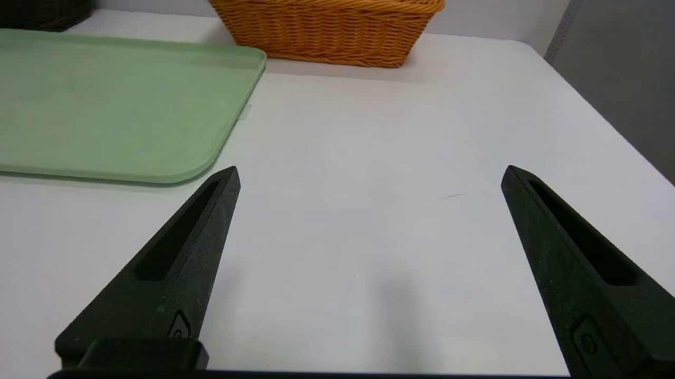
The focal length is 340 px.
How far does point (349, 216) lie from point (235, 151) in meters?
0.121

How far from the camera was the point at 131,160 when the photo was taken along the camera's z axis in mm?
276

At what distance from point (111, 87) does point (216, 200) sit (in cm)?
35.7

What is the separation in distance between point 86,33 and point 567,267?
0.635 m

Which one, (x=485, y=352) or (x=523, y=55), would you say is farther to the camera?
(x=523, y=55)

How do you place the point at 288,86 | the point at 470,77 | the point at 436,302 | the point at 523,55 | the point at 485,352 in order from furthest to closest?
the point at 523,55 > the point at 470,77 > the point at 288,86 > the point at 436,302 > the point at 485,352

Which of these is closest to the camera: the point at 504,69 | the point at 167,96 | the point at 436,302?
the point at 436,302

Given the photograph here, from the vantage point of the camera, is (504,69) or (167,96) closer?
(167,96)

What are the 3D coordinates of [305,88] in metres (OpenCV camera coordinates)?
(-0.040, -0.117, 0.389)

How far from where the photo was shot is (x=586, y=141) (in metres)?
0.340

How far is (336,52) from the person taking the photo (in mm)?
437

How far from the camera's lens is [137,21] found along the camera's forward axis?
0.540 meters

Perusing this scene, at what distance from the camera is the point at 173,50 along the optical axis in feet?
1.452

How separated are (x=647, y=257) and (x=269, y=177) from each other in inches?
10.82

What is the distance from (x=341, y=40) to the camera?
42.2cm

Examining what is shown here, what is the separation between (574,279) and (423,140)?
0.844 ft

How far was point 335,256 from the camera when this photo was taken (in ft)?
0.717

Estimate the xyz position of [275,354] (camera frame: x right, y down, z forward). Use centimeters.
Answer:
(-3.3, 8.2, 17.2)

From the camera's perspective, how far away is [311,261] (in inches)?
8.46

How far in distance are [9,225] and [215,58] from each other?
28.8cm

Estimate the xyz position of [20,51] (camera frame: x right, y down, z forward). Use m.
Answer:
(-0.387, -0.170, 0.412)

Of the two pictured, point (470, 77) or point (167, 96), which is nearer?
point (167, 96)

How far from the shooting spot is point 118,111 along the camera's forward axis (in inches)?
12.86
